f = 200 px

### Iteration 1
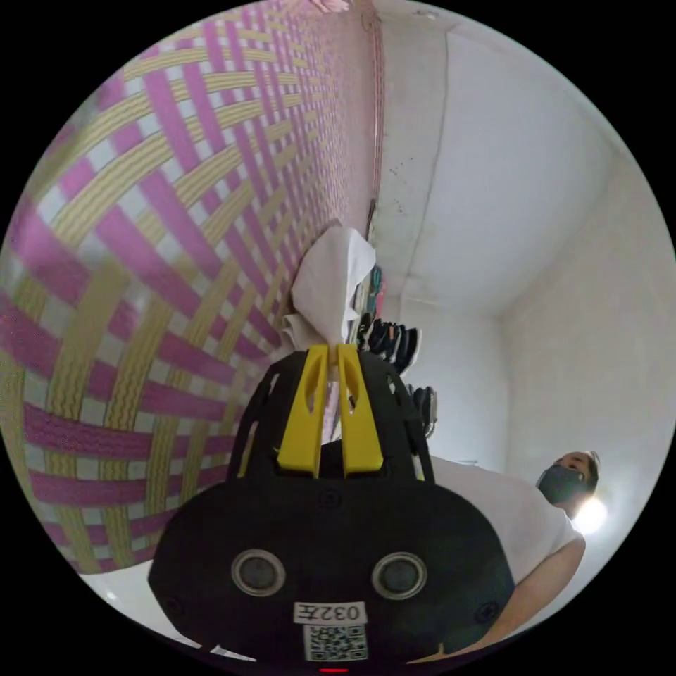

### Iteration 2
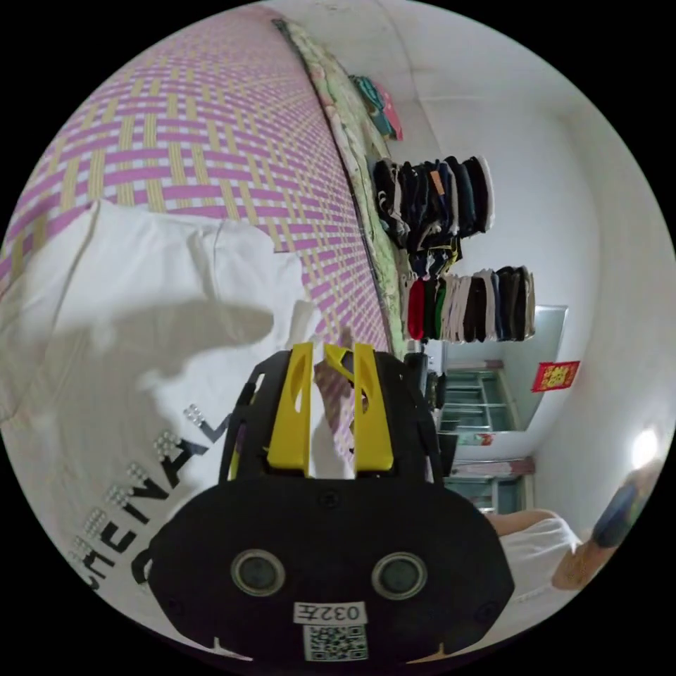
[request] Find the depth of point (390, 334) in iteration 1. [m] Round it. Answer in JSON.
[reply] {"value_m": 1.3}
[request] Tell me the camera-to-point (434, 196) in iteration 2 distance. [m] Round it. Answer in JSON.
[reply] {"value_m": 0.5}
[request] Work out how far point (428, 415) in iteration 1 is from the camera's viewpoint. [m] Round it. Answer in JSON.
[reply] {"value_m": 1.0}
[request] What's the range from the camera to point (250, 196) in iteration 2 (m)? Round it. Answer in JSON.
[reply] {"value_m": 0.2}
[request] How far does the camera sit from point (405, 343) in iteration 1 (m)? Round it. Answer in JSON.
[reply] {"value_m": 1.3}
